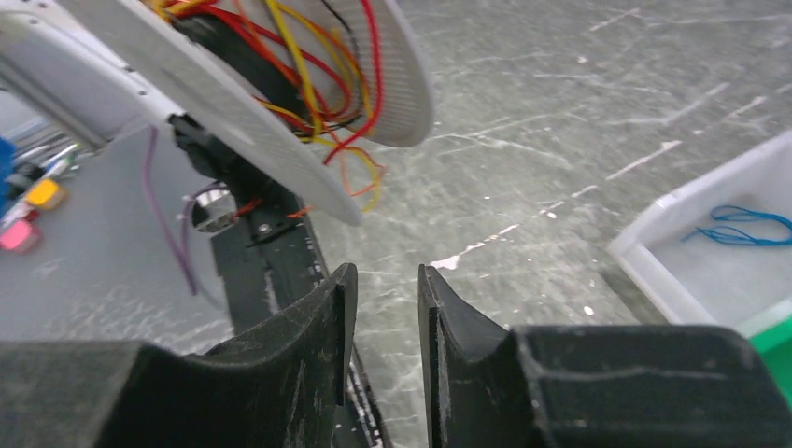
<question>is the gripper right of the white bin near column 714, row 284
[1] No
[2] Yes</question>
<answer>[1]</answer>
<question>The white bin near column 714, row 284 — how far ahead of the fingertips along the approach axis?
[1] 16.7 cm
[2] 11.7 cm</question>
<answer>[2]</answer>
